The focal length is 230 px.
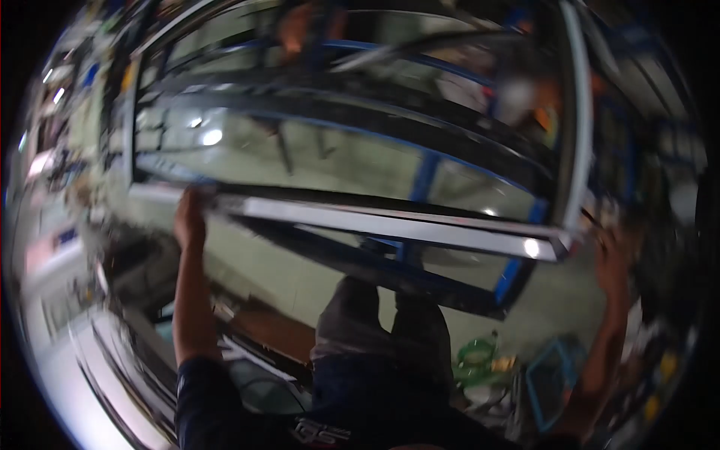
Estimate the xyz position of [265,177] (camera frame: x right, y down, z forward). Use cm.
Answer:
(-54.6, -28.2, 122.3)

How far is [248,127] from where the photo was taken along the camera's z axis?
1221 millimetres

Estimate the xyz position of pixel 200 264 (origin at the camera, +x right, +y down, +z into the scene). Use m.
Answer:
(-0.341, 0.079, 0.399)

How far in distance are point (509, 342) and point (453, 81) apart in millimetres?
1749

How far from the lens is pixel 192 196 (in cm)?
41.6

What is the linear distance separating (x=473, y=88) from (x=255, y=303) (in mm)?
2064

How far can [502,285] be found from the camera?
0.455m

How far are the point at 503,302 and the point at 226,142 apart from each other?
1975 mm

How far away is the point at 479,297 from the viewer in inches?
18.35

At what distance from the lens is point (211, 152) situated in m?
1.788

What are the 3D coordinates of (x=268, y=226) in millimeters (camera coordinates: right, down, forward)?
(-241, 1, 568)

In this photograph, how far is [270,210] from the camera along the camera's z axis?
423mm

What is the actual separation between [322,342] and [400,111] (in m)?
0.594

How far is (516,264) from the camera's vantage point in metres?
0.426

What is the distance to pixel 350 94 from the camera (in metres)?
0.372

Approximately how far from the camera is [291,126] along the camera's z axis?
1149 millimetres

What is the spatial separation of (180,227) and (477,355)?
1876 mm
